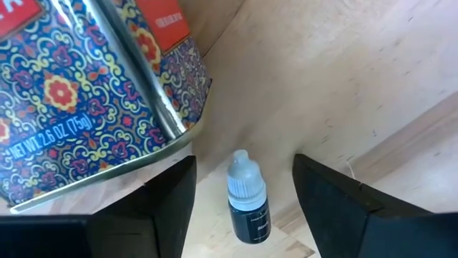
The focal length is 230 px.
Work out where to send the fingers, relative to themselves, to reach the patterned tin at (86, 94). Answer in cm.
4.0 centimetres to the left / 4.5 centimetres up / 4.8 centimetres back
